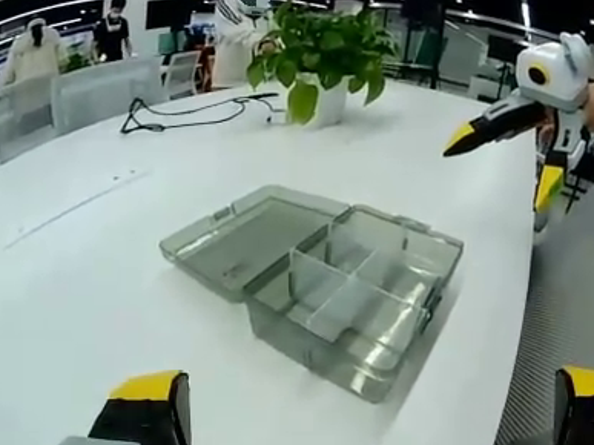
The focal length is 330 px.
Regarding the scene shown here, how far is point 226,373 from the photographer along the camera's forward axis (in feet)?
0.677

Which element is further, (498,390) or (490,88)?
(490,88)

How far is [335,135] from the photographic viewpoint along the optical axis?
0.678 metres

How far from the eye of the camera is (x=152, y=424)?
68 millimetres

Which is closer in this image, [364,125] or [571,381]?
[571,381]

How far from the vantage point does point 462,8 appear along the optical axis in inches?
162.26

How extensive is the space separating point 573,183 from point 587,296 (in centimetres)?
304.4

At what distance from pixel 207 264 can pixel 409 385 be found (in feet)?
0.606

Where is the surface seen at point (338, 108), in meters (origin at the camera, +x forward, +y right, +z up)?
(0.740, 0.091, 0.275)

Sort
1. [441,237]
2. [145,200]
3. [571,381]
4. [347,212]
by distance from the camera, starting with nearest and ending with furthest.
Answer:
[571,381], [441,237], [347,212], [145,200]

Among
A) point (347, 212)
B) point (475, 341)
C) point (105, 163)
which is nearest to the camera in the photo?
point (475, 341)

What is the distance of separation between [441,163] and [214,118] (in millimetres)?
571

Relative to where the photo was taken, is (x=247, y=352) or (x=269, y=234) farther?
(x=269, y=234)

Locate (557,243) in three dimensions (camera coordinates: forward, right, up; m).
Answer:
(0.285, 0.299, -0.023)

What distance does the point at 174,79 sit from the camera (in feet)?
8.168

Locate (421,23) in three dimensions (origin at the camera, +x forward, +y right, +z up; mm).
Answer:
(1658, 711, 1278)

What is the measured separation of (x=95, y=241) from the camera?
0.340m

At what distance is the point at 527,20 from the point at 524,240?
19.248 feet

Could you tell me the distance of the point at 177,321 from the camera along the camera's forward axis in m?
0.247

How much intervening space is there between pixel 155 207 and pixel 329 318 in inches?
11.16

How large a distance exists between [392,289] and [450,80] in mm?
5759

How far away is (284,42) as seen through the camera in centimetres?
66.2

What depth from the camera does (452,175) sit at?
51.4 cm
